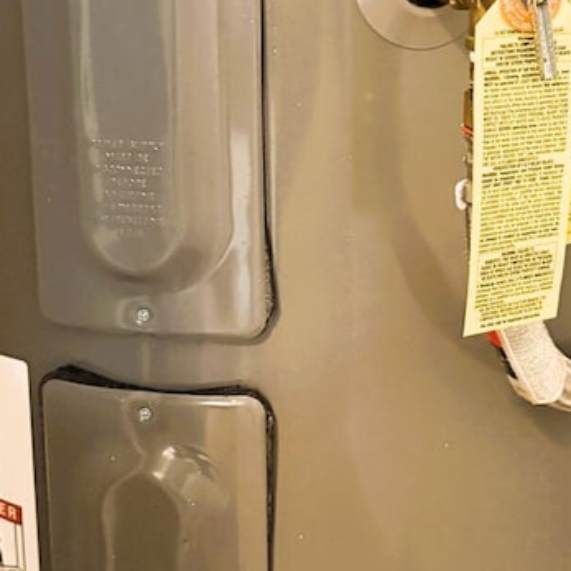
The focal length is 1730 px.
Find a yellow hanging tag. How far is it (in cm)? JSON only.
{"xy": [519, 171], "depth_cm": 88.5}
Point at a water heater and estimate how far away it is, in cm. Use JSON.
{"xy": [260, 242], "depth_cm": 90.5}
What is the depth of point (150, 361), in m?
0.935
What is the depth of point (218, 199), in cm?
89.5
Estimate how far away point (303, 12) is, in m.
0.880
